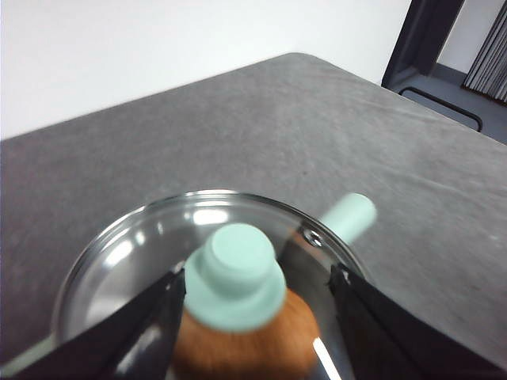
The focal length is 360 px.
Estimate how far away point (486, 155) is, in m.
0.616
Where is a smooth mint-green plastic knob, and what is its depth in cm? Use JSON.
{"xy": [234, 280], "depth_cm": 14.9}
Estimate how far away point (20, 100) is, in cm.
45.4
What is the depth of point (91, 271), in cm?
18.4
